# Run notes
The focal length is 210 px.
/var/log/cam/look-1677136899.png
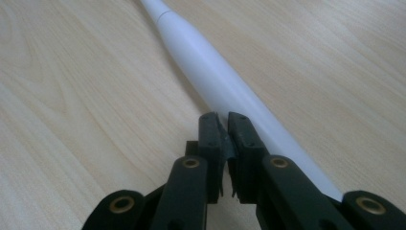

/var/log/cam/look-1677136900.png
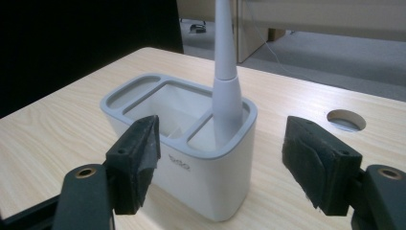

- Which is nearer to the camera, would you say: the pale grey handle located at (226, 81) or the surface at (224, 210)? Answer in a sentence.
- The pale grey handle located at (226, 81) is closer.
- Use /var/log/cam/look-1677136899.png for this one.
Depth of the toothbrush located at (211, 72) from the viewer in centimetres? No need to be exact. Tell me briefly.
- 10 cm.
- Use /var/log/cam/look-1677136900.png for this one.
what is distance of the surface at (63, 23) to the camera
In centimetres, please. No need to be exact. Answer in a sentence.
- Its depth is about 82 cm.
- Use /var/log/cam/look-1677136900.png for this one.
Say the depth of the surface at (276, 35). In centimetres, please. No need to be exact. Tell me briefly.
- Roughly 180 cm from the viewpoint.
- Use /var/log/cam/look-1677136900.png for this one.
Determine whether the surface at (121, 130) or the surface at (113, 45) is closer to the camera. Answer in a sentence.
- The surface at (121, 130) is nearer.
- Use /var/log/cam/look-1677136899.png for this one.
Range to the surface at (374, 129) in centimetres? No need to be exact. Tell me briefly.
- 13 cm.
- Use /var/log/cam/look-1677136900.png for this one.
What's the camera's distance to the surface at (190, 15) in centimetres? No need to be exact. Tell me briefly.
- Maybe 161 cm.
